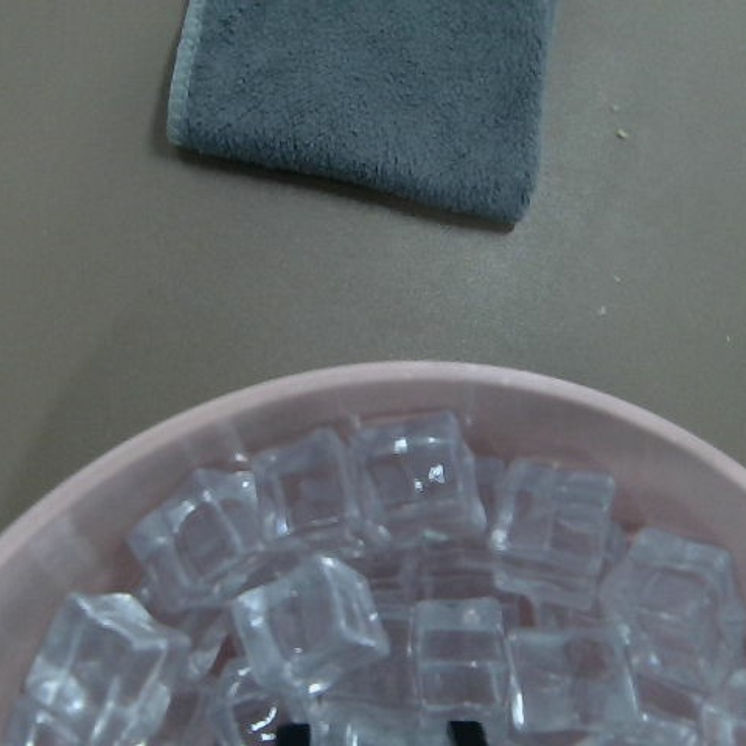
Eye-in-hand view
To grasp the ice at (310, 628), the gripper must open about 3 cm.
